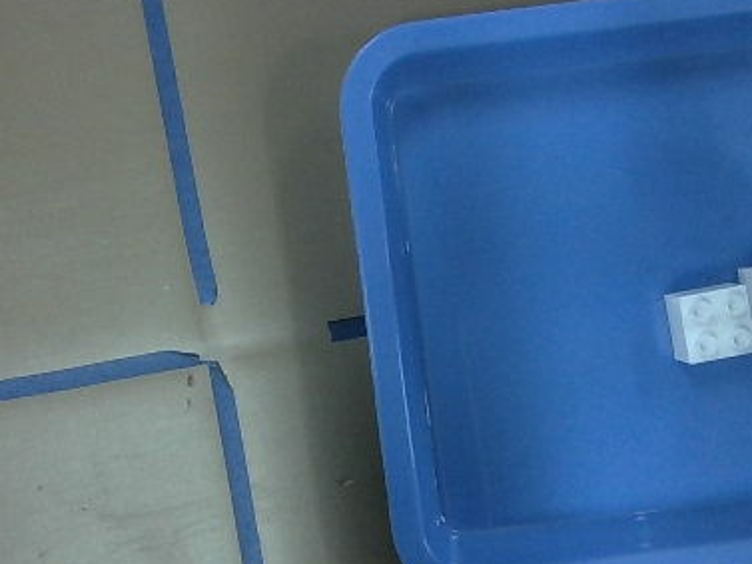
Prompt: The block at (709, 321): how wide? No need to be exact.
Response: About 4cm across.

